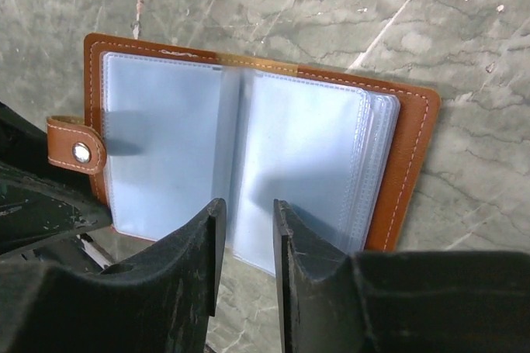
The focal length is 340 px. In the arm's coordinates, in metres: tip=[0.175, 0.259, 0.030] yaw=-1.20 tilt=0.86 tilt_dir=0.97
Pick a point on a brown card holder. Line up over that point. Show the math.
Brown card holder: at (71, 130)
Spot straight below the gripper: (261, 202)
Error right in the picture ≈ -0.066 m
Error up in the picture ≈ 0.035 m
Picture right, in the arm's axes = (cos(yaw), sin(yaw)) = (cos(-1.20), sin(-1.20)) = (0.362, -0.932)
Picture up, in the arm's axes = (-sin(yaw), cos(yaw)) = (0.932, 0.362)
Move = error right × picture right + error up × picture up = -0.066 × (0.362, -0.932) + 0.035 × (0.932, 0.362) = (0.009, 0.074) m
Target = tip + move = (0.175, 0.259) + (0.009, 0.074) = (0.184, 0.333) m
Length of the move = √(0.009² + 0.074²) = 0.075 m
Lined up before the move (within 0.02 m)? 0.075 ≥ 0.02, so no
